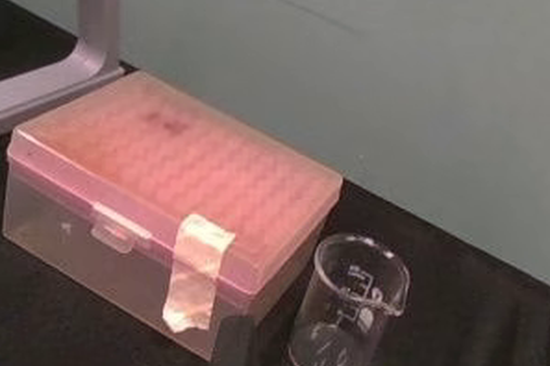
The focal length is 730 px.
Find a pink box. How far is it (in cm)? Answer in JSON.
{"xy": [108, 172], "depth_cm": 28.5}
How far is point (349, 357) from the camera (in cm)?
28.9
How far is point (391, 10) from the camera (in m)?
0.681
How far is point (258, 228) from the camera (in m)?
0.284
